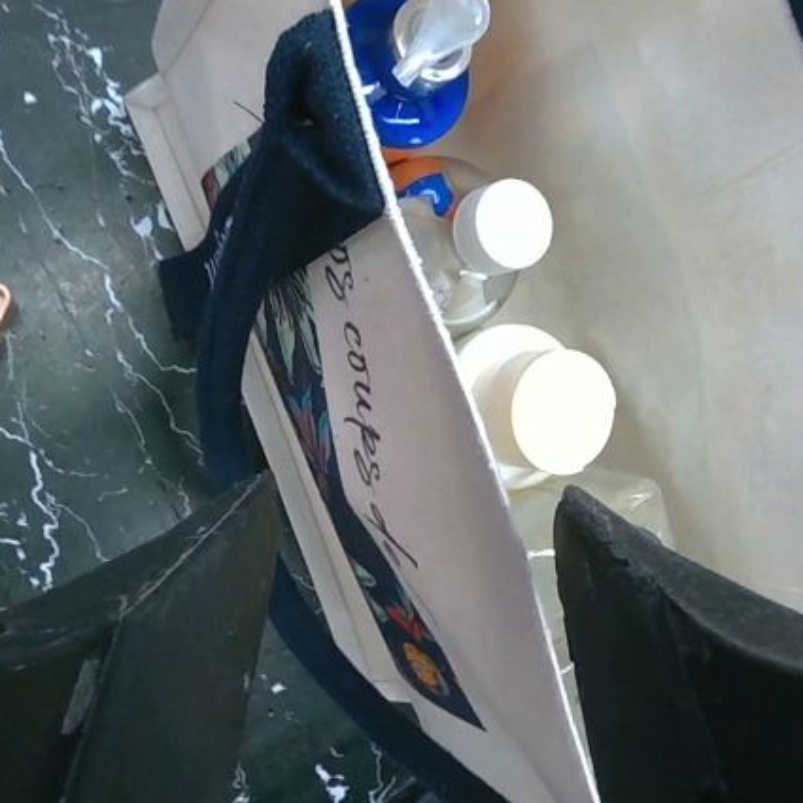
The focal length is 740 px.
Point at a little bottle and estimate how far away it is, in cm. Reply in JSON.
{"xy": [541, 395], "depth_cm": 27.3}
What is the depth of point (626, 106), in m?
0.284
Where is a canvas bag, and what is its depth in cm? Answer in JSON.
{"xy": [722, 131], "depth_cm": 25.9}
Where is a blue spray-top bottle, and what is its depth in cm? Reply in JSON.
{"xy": [410, 42], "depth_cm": 22.9}
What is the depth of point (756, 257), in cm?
27.3
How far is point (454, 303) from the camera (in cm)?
29.5
